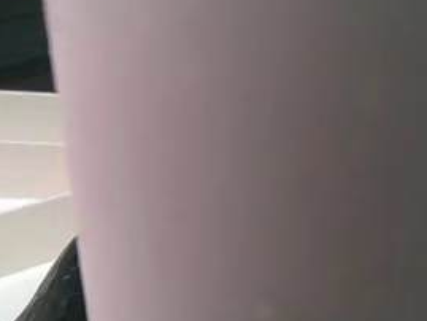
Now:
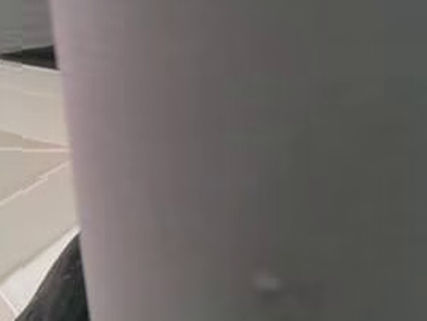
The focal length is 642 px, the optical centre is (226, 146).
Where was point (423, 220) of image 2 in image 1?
out of view
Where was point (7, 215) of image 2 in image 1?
out of view
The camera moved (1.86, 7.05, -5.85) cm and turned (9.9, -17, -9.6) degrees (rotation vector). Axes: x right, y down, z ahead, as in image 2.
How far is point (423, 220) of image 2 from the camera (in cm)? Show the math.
In image 1: out of view, so can't triangulate
Depth ~ 4.7 cm
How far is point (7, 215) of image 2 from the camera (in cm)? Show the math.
In image 1: out of view, so can't triangulate
Depth ~ 27.1 cm
